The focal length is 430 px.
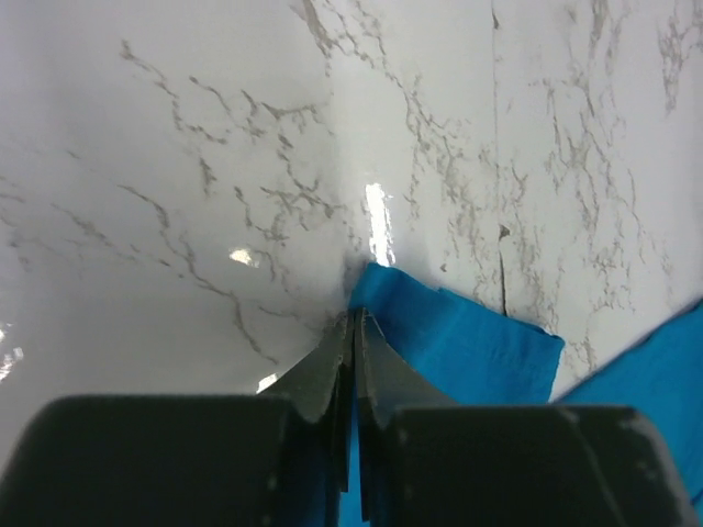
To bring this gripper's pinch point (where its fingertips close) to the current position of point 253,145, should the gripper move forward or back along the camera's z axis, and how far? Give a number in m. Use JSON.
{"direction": "back", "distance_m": 0.027}

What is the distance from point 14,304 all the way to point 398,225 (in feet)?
0.373

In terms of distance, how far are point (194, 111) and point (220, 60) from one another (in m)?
0.015

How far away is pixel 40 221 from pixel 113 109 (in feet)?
0.103

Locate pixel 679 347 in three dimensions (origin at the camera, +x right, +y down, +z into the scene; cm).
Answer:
(24.8, 6.3, 32.8)

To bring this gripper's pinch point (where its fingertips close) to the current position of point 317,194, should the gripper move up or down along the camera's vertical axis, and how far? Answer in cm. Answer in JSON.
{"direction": "up", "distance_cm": 4.1}

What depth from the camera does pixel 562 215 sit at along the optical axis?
212mm

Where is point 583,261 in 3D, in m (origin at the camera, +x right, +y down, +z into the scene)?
(0.122, -0.002, 0.232)

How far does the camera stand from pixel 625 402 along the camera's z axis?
29.3 centimetres

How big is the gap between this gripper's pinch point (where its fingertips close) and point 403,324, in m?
0.019

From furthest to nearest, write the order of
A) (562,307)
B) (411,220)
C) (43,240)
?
(562,307)
(411,220)
(43,240)

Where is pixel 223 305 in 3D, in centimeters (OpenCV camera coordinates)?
(-4.0, 1.2, 12.8)

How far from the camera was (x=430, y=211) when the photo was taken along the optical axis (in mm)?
164

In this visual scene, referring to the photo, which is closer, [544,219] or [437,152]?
[437,152]

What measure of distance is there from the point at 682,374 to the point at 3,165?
0.437 m

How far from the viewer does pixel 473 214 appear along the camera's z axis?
0.177 metres

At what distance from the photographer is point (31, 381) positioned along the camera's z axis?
10.5 cm

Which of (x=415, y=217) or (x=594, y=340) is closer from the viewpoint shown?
(x=415, y=217)

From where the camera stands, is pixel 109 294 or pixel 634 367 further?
pixel 634 367

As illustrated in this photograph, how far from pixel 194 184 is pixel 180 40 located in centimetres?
3.6

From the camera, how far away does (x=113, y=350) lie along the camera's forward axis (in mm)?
114

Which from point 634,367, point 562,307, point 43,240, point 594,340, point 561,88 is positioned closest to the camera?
point 43,240

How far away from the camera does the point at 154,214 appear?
11.2 centimetres

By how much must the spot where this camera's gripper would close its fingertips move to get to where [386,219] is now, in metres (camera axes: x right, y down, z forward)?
(0.012, -0.035, 0.004)

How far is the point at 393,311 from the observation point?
15.5 cm

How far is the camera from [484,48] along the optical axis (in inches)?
6.40

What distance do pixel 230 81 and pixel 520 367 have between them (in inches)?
6.61
